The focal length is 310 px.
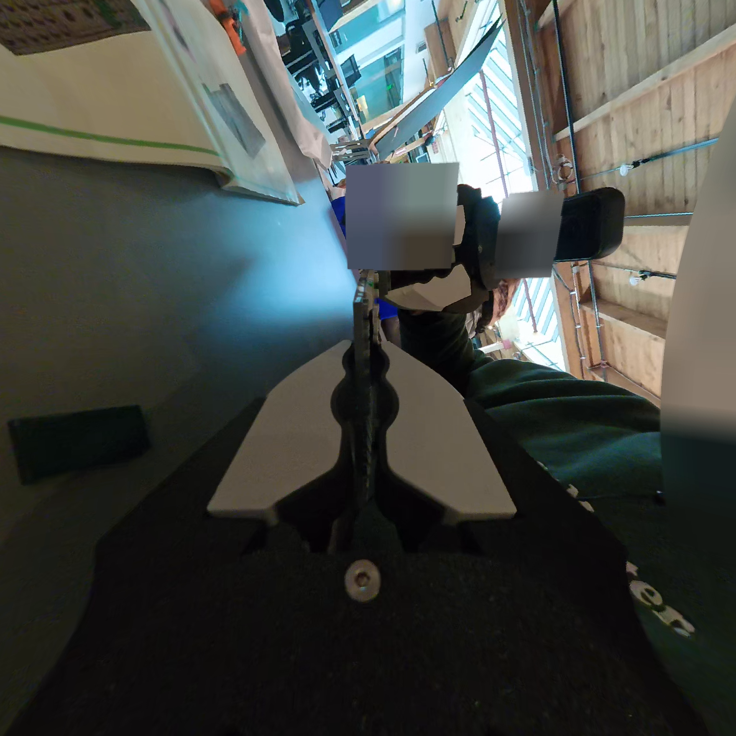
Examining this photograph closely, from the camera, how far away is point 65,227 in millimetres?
105

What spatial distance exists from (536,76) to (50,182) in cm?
549.0

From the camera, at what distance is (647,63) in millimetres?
2800

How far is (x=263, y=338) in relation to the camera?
204 mm

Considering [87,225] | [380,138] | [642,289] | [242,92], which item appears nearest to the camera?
[87,225]

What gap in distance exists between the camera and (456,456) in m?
0.076

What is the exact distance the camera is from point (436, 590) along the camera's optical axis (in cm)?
4.8

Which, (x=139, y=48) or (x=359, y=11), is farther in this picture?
(x=359, y=11)

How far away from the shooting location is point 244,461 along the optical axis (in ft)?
0.240

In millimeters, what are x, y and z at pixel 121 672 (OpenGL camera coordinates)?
(-32, -39, -40)

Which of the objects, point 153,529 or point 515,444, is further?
point 515,444

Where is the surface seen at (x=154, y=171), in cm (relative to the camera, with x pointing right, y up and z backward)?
(-10.8, 9.9, -15.6)

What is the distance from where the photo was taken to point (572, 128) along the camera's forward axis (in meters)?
3.659

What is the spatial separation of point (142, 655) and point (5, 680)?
0.057m

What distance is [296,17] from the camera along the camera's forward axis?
315.8cm

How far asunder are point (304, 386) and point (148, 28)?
0.669 feet

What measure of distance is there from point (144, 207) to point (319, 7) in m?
4.745

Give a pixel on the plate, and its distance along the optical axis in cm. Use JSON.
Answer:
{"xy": [363, 318], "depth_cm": 10.9}
